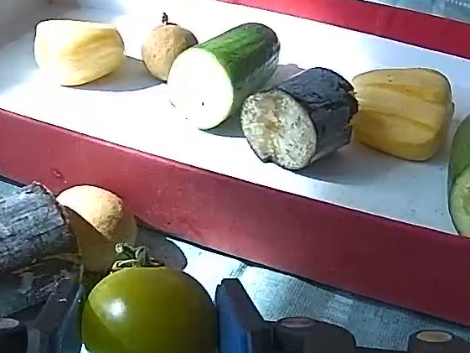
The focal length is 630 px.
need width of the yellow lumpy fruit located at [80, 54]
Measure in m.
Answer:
0.031 m
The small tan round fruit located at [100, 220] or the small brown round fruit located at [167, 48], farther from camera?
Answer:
the small brown round fruit
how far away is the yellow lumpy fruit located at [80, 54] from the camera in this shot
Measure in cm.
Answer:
29.1 cm
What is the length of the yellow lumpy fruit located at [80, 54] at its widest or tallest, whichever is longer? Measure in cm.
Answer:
4.4 cm
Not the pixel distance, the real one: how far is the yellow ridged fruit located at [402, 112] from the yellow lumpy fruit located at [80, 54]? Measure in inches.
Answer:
5.8 in
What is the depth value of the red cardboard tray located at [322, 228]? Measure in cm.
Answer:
17.5 cm
